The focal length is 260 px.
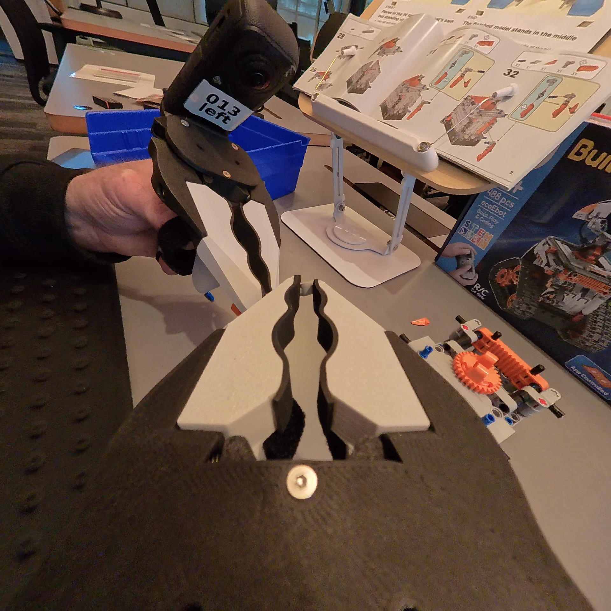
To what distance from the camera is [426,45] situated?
0.297 m

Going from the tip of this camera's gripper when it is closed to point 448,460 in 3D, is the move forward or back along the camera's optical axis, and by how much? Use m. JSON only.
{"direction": "back", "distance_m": 0.096}

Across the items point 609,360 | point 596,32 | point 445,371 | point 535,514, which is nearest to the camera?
point 445,371

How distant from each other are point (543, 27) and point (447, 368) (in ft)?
1.151

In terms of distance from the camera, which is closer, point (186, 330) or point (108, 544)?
point (108, 544)

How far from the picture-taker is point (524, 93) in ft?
0.786

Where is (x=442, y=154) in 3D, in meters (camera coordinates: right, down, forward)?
(0.138, -0.152, 0.257)

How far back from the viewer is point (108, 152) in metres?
0.405

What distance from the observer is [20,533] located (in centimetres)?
13.8

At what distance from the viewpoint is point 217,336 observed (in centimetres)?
9.1

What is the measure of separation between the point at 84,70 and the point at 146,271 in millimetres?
1047

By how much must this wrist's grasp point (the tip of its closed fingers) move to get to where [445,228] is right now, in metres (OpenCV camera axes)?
(0.305, -0.153, 0.409)

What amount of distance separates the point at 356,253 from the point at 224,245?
301mm

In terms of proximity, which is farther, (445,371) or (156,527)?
(445,371)

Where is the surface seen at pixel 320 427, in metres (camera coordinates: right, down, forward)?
(0.013, 0.107, 0.225)

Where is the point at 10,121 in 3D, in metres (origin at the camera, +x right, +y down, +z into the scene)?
(-2.631, -1.639, 2.283)

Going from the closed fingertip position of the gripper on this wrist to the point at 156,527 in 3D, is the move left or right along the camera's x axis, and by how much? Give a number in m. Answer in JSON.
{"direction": "left", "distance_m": 0.026}

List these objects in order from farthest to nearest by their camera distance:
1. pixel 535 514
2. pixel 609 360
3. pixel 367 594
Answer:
pixel 609 360 → pixel 535 514 → pixel 367 594

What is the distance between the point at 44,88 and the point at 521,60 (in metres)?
2.195

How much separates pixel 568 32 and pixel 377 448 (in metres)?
0.408

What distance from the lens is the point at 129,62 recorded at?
1.076 m

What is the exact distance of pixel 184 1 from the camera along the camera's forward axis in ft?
15.768

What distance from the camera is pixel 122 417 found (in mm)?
190

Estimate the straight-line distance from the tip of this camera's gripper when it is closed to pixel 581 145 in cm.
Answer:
33.8

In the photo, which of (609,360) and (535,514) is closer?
(535,514)

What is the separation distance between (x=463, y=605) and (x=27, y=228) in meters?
0.354

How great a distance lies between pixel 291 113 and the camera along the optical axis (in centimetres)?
95.4
